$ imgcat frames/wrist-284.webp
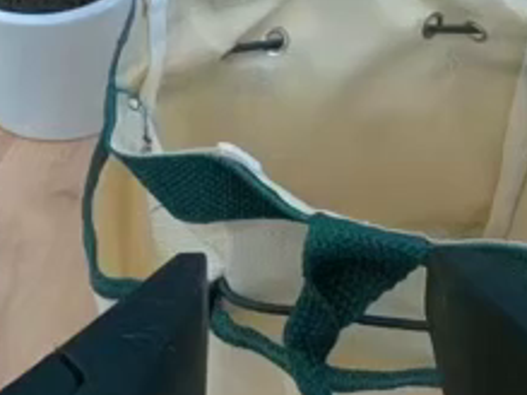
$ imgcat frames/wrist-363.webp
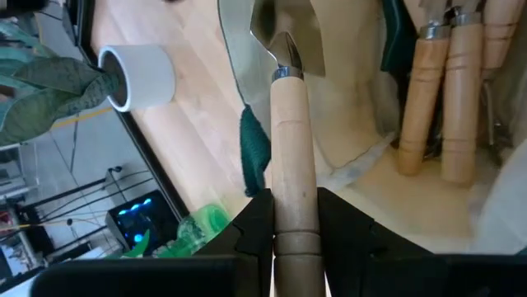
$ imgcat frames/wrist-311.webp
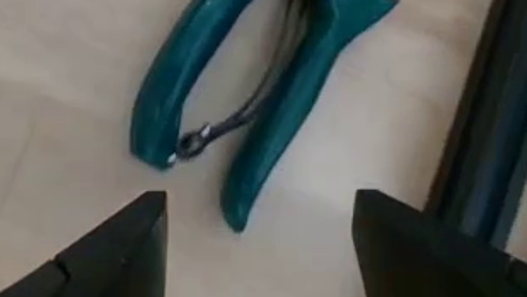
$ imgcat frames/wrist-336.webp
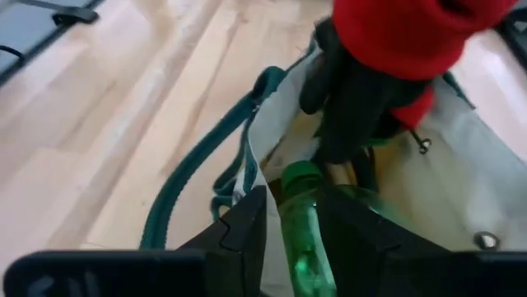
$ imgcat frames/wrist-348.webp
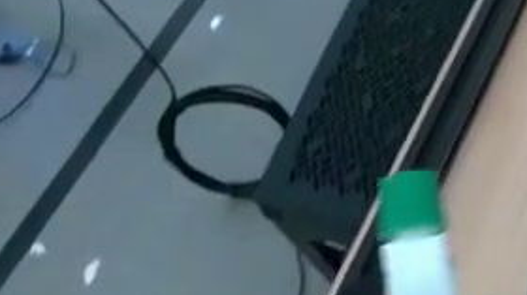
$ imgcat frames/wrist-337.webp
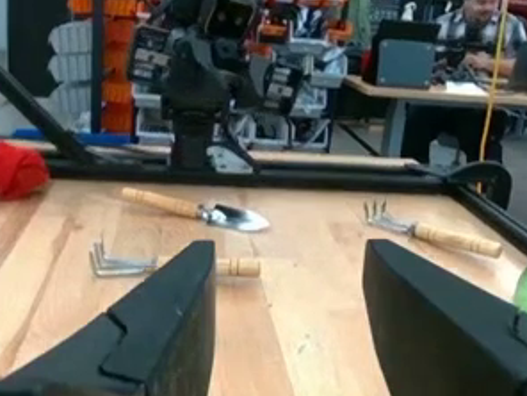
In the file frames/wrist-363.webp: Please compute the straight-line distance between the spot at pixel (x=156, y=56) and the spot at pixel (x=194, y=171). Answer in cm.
around 19.1cm
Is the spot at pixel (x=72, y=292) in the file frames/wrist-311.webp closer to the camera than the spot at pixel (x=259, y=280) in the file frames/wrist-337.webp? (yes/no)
yes
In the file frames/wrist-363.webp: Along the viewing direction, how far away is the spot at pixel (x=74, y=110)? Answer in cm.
around 33.9cm
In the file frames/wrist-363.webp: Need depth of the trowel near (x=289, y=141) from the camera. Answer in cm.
around 9.9cm
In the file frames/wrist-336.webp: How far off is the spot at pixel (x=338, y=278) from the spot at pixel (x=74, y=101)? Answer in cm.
around 34.4cm
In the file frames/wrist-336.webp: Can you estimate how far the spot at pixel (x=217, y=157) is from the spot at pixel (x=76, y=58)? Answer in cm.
around 24.8cm
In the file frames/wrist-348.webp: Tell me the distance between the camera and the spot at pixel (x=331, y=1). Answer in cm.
around 159.2cm
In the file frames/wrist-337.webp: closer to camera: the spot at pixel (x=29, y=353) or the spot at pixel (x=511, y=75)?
the spot at pixel (x=29, y=353)
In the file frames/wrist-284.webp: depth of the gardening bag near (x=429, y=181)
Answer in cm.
around 28.3cm
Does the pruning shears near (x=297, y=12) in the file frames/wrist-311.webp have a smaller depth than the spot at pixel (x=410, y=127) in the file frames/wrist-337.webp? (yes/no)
yes
